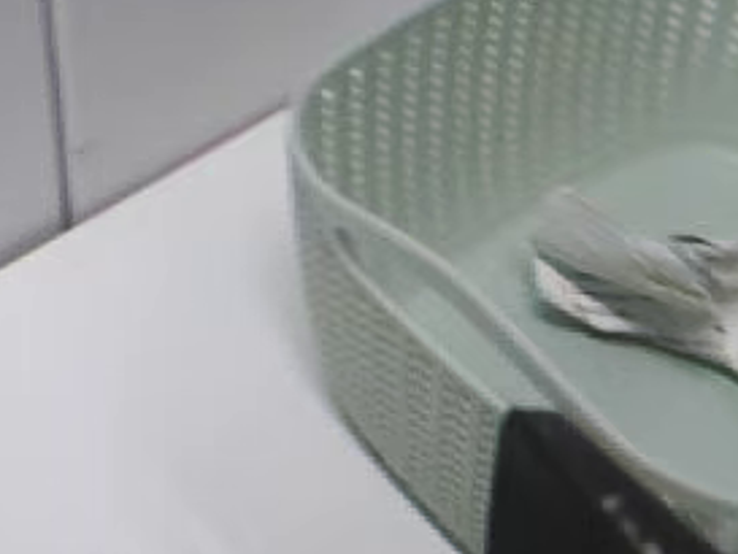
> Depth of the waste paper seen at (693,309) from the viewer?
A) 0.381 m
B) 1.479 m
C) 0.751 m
A
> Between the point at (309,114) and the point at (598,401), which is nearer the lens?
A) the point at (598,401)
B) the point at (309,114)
B
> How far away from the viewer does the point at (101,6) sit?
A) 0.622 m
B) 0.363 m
B
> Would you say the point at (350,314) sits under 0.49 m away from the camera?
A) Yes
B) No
A
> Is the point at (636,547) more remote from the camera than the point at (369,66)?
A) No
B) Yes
A
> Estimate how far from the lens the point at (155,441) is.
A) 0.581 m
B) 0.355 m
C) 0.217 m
B
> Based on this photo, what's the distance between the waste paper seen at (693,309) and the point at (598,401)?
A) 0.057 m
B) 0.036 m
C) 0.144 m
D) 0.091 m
B
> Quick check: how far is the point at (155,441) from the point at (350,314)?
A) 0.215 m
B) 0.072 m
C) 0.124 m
B
